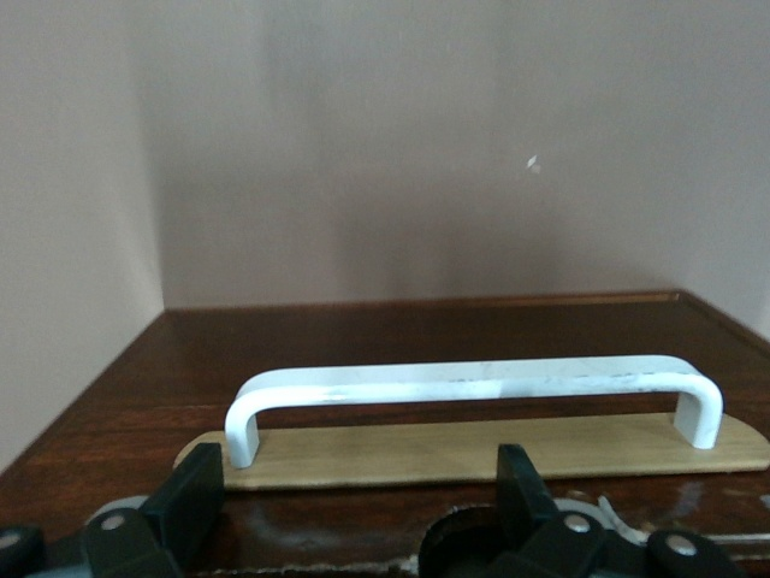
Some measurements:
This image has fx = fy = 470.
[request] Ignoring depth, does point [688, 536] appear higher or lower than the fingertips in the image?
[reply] lower
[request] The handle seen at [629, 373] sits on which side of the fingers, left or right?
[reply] right
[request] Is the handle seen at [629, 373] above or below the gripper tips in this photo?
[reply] above
